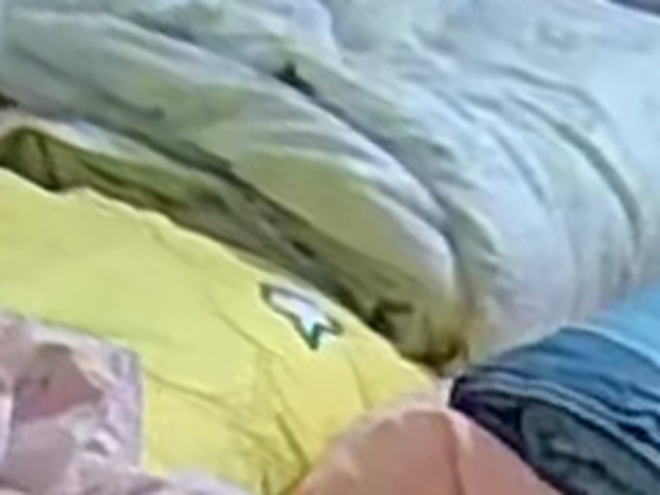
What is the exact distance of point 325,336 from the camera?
1.056m

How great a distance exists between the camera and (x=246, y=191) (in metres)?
1.161

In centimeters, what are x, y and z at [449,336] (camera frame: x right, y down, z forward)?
(7.1, 5.3, 117.1)

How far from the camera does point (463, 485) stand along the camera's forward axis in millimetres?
875

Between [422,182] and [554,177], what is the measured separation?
0.396 feet

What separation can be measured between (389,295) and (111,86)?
23.6cm

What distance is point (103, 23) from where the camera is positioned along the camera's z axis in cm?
130.2

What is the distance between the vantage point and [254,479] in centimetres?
94.2

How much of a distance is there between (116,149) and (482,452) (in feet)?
1.346

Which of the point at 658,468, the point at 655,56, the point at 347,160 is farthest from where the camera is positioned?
the point at 655,56

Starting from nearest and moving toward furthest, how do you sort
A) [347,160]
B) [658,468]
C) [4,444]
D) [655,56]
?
[4,444]
[658,468]
[347,160]
[655,56]

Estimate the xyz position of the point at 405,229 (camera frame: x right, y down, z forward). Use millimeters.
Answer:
(44, -10, 1155)

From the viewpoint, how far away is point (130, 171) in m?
1.198

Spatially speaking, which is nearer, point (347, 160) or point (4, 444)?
point (4, 444)

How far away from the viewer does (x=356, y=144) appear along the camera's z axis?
1163 mm

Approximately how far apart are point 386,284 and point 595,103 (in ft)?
0.828

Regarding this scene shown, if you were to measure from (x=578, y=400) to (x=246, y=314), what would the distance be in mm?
193

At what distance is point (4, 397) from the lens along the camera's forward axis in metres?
0.590

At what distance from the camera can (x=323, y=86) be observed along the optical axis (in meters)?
1.238

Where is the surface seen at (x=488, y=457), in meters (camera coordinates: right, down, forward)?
(0.070, 0.093, 0.877)

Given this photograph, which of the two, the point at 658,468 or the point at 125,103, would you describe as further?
the point at 125,103

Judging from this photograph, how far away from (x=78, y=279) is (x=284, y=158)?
22.5 cm

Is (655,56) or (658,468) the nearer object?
(658,468)
